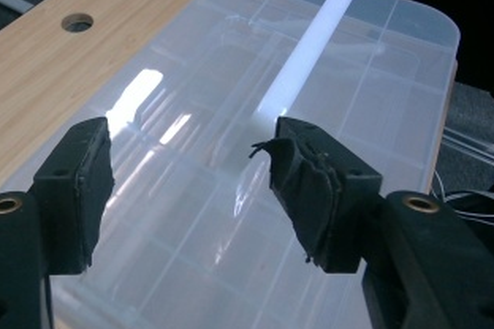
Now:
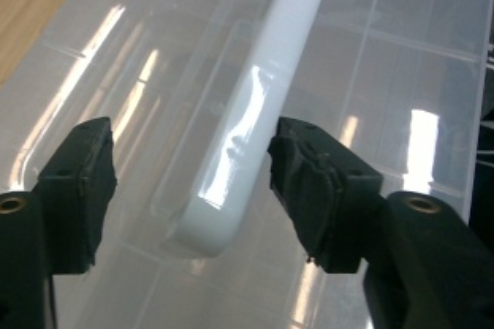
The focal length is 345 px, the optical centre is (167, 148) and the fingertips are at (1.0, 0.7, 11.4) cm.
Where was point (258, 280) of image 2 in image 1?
[261, 280]
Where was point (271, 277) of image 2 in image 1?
[273, 279]
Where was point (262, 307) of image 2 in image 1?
[263, 304]
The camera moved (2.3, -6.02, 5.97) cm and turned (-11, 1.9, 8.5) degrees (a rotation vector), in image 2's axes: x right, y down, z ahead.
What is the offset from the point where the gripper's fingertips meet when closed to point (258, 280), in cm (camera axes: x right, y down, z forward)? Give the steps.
Same point in image 1: (261, 280)
Lens distortion: small
Corrected for the turn = (261, 280) rotated by (11, -1.9, -8.5) degrees = (257, 195)
Disparity in y = 195 − 280 = -85 px
Pixels from centre = 195 − 148 = 47 px
Depth = (focal length × move down − pixels from centre × move ahead) / disparity = (345 × (-6.02) − 47 × 5.97) / (-85) = (-2076.9 − 280.59) / (-85) = -2357.49 / (-85) = 27.7 cm
Right of the camera = (x − centre x) × depth / focal length = (258 − 167) × 27.7 / 345 = 7.3 cm
Down from the camera = (y − centre y) × depth / focal length = (280 − 148) × 27.7 / 345 = 10.6 cm
Offset = (right, down, depth) − fingertips = (7.3, 10.6, 27.7) − (1.0, 0.7, 11.4) = (6.3, 9.9, 16.3) cm
Between the fingers? no
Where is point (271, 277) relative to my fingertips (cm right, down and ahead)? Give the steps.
Same point in image 1: (273, 279)
Lens distortion: small
Corrected for the turn = (273, 279) rotated by (11, -1.9, -8.5) degrees = (268, 192)
Disparity in y = 192 − 277 = -85 px
Pixels from centre = 192 − 148 = 44 px
Depth = (focal length × move down − pixels from centre × move ahead) / disparity = (345 × (-6.02) − 44 × 5.97) / (-85) = (-2076.9 − 262.68) / (-85) = -2339.58 / (-85) = 27.5 cm
Right of the camera = (x − centre x) × depth / focal length = (271 − 167) × 27.5 / 345 = 8.3 cm
Down from the camera = (y − centre y) × depth / focal length = (277 − 148) × 27.5 / 345 = 10.3 cm
Offset = (right, down, depth) − fingertips = (8.3, 10.3, 27.5) − (1.0, 0.7, 11.4) = (7.3, 9.6, 16.1) cm
Between the fingers? no
